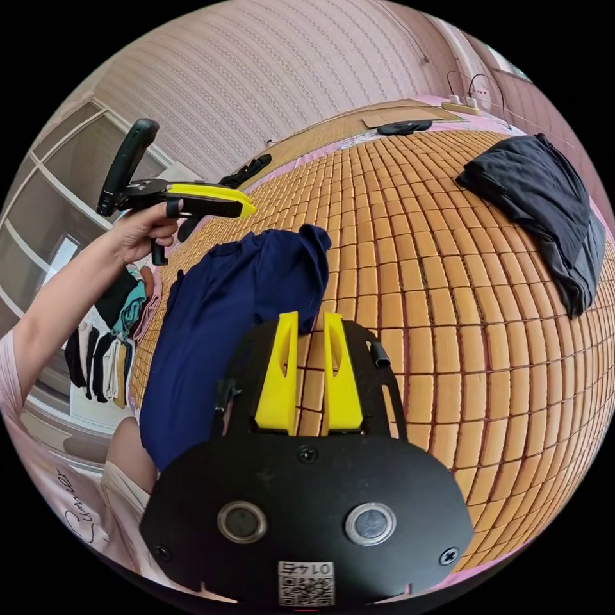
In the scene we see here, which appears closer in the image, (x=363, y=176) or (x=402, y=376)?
(x=402, y=376)

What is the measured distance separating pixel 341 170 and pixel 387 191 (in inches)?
7.11

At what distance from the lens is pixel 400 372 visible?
136 millimetres

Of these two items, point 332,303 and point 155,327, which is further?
point 155,327

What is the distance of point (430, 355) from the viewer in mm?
128

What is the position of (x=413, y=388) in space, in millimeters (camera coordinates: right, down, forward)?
(86, 62, 125)

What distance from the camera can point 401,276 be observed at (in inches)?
6.82

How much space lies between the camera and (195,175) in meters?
1.30

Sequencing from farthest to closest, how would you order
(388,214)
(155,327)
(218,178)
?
(218,178)
(155,327)
(388,214)

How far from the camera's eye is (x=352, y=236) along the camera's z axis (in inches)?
9.03

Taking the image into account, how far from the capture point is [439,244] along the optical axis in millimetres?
162

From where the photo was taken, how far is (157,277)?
2.350 ft

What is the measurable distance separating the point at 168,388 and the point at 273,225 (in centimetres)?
41.8

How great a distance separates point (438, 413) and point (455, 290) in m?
0.11

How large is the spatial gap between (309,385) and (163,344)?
45.4 centimetres

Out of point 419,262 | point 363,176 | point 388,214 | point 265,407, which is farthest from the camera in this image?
point 363,176

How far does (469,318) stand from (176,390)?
1.503 ft

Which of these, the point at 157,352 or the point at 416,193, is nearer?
the point at 416,193

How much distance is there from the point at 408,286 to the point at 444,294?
3.7 centimetres

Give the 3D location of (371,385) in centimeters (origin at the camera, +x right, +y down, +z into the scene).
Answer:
(2.7, 3.1, 7.0)

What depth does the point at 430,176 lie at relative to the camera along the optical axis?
0.671 ft

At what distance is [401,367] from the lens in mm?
137

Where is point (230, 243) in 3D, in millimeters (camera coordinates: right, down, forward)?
(-188, -169, 392)
